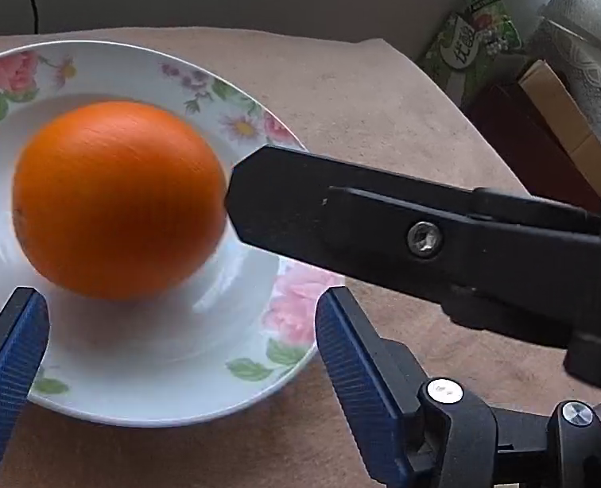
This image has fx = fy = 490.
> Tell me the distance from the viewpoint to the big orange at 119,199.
12 centimeters.
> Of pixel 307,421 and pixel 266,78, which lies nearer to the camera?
Pixel 307,421.
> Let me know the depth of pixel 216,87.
23 centimeters.
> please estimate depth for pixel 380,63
43 centimeters.
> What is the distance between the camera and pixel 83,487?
13 centimeters.
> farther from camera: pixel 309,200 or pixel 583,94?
Pixel 583,94.
